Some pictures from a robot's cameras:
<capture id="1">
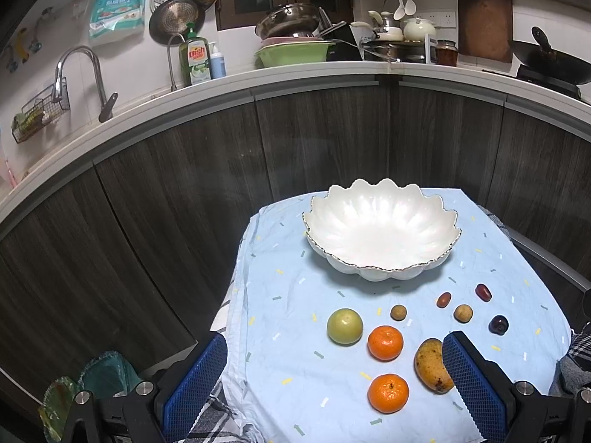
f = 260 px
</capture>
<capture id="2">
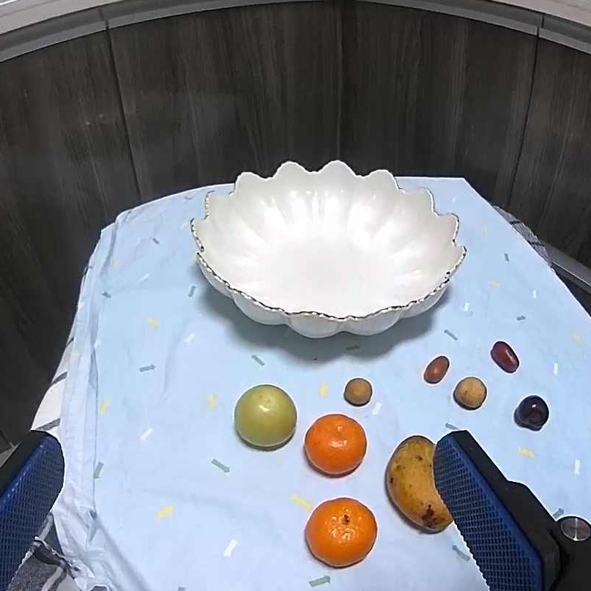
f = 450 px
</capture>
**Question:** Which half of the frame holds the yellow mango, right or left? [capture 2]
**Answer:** right

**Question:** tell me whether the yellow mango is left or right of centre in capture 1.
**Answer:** right

